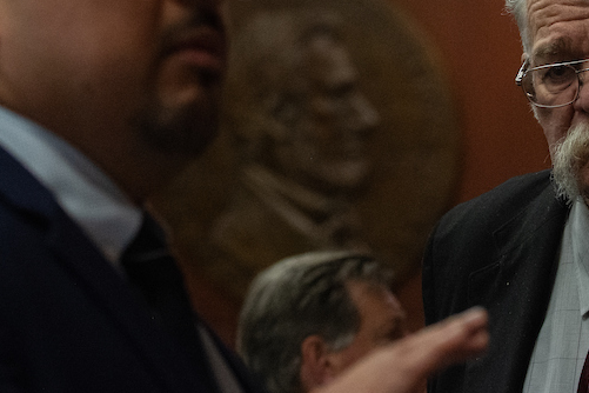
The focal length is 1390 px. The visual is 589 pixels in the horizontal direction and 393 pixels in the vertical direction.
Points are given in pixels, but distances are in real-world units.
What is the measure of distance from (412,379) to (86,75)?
0.49 m

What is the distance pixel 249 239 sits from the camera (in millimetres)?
6131

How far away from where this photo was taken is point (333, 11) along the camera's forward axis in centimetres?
599

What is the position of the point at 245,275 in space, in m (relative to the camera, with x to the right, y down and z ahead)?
(-0.21, 0.34, 6.18)

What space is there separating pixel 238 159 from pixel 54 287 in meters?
4.75

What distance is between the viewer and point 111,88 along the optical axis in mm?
1509

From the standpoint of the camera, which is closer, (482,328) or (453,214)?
(482,328)

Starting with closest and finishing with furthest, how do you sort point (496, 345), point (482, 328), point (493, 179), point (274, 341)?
point (482, 328), point (496, 345), point (274, 341), point (493, 179)

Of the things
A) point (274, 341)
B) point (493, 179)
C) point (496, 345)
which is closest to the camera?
point (496, 345)

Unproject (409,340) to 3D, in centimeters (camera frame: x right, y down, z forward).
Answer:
(11, 14, 134)

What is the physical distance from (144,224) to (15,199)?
0.69 feet

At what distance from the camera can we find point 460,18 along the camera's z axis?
19.1 feet

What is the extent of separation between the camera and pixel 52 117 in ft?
5.03

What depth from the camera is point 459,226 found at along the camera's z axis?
2329mm

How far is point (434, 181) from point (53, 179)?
14.3 ft

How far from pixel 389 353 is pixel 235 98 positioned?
15.9ft

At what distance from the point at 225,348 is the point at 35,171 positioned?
0.31m

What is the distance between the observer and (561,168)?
205 centimetres

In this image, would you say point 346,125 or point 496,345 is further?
point 346,125

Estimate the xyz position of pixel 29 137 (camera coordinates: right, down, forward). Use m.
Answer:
(-0.28, -0.07, 1.53)

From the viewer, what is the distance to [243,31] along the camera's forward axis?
239 inches

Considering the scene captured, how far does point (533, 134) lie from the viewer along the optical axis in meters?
2.57
